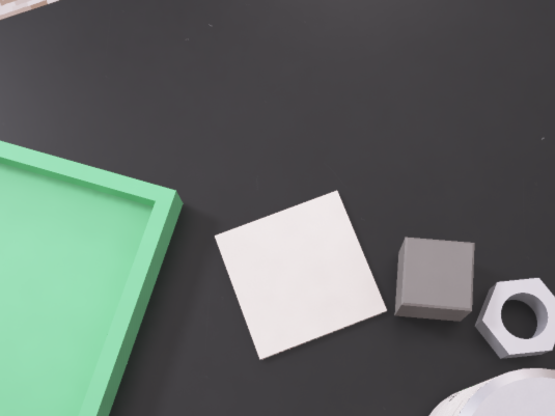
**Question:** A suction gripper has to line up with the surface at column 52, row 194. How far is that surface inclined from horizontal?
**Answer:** about 0 deg

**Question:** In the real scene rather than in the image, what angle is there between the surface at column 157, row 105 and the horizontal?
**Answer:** about 0 deg

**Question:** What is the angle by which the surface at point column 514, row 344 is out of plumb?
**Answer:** about 90 deg

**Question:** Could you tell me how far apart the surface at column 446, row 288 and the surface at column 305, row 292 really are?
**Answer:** about 7.9 centimeters

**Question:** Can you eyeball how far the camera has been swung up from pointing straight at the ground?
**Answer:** about 17 deg

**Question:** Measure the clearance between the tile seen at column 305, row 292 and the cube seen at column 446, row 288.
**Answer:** about 0.5 centimeters

